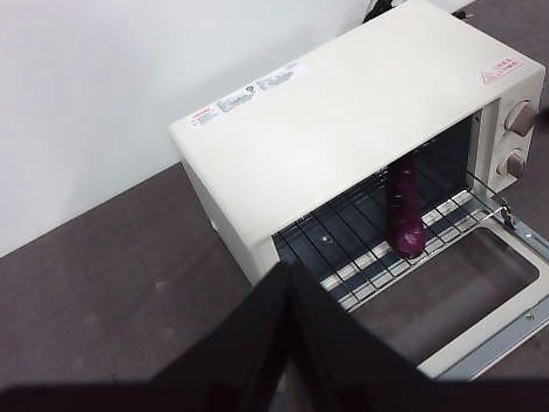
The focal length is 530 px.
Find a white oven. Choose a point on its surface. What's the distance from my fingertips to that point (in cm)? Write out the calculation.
Where the fingertips would meet: pixel (292, 300), depth ≈ 12.3 cm
White oven: pixel (287, 156), depth ≈ 52.5 cm
Forward = object depth − fingertip depth = 52.5 − 12.3 = 40.2 cm
Right of the fingertips ≈ -0.1 cm
Down from the fingertips ≈ -4.5 cm
Straight-line distance = √(forward² + right² + down²) = √(40.2² + (-0.1)² + (-4.5)²) = 40.5 cm
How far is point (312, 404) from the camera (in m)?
0.095
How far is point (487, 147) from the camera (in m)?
0.598
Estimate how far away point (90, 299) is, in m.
0.721
